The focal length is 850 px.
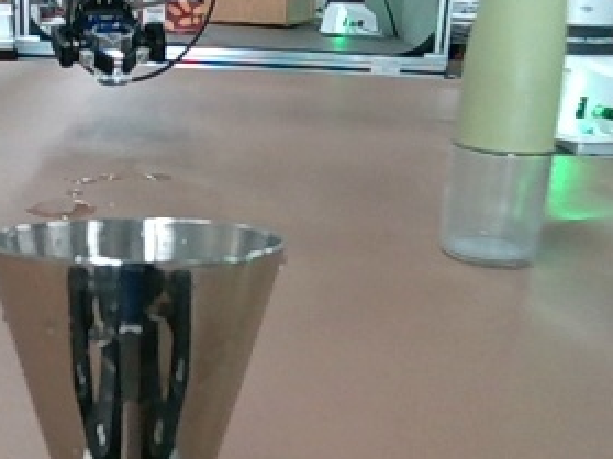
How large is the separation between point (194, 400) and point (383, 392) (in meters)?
0.322

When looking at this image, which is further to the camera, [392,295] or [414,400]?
[392,295]

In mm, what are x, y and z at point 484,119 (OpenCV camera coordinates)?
(122, -77, 619)

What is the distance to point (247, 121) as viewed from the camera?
1.177 metres

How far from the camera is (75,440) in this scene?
0.118m

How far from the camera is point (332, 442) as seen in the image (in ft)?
1.244

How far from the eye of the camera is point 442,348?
1.607 ft

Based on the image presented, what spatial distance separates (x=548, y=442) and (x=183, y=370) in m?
0.316

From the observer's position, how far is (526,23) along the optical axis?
592 mm

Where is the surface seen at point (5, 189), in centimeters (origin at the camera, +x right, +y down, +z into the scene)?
(-27.5, -3.6, 75.0)

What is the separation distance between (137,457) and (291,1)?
3.394 m

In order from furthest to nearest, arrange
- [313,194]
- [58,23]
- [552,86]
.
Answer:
[58,23] → [313,194] → [552,86]

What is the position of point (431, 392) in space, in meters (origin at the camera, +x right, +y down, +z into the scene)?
(0.061, 0.081, 0.434)

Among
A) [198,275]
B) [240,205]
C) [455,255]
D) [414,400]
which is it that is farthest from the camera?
[240,205]

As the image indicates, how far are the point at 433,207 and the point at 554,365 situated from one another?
0.327m

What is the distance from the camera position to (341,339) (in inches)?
19.20

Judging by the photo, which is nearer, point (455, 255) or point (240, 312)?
point (240, 312)

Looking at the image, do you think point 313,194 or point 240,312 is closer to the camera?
point 240,312

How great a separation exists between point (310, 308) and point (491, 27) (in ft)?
0.773

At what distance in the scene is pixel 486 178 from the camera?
2.064ft

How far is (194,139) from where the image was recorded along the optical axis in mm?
1028

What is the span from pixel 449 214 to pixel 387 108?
758 mm

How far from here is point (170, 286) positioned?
111mm
